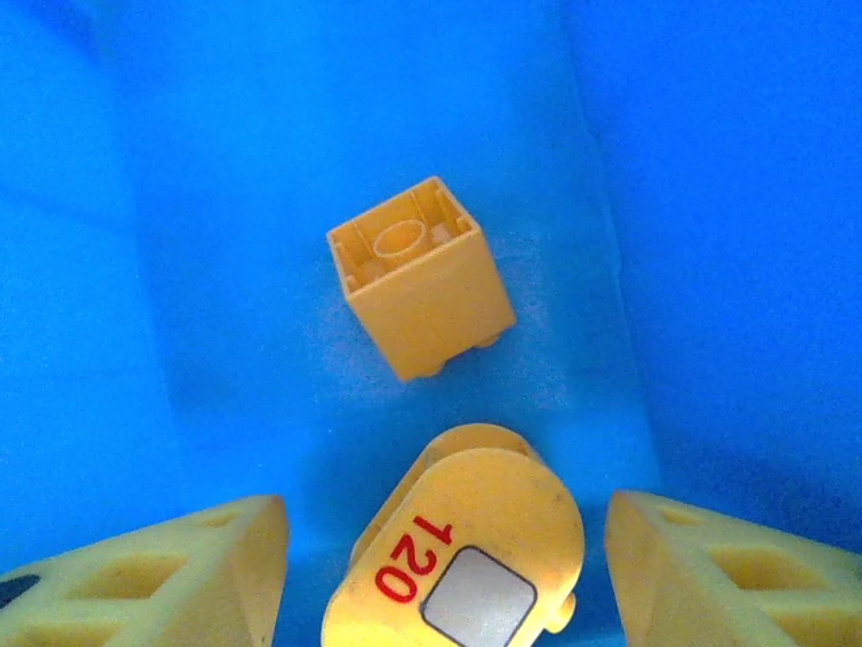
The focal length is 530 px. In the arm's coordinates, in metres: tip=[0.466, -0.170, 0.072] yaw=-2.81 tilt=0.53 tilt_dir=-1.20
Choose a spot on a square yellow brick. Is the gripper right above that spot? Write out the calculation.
Square yellow brick: pixel (423, 289)
Where the gripper would land: (446, 504)
Offset right in the image ≈ -0.005 m
Offset up in the image ≈ 0.044 m
Image right, in the arm's axes = (cos(yaw), sin(yaw)) = (cos(-2.81), sin(-2.81)) = (-0.946, -0.326)
Image up, in the arm's axes = (-sin(yaw), cos(yaw)) = (0.326, -0.946)
Move = offset right × image right + offset up × image up = -0.005 × (-0.946, -0.326) + 0.044 × (0.326, -0.946) = (0.019, -0.040) m
Target = tip + move = (0.466, -0.170) + (0.019, -0.040) = (0.485, -0.210) m
Distance to move = √(0.019² + (-0.040)²) = 0.044 m
Lined up (within 0.02 m)? 0.044 ≥ 0.02, so no
